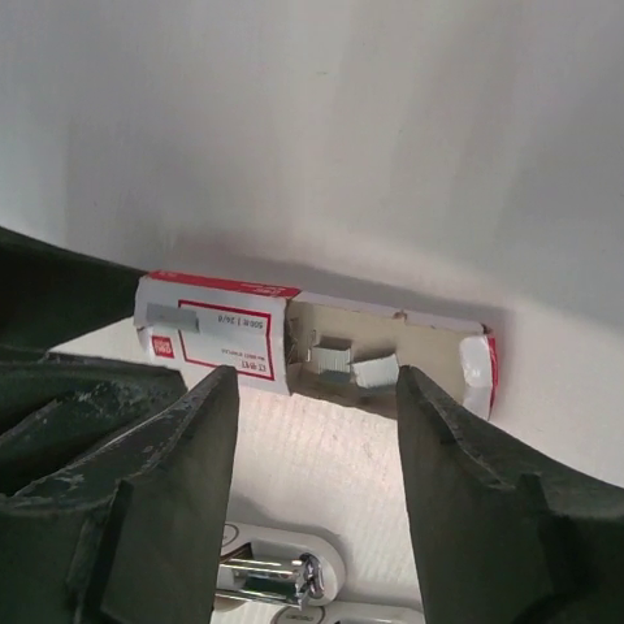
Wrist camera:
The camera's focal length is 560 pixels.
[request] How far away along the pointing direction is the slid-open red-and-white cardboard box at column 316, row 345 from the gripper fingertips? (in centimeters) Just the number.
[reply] 3.6
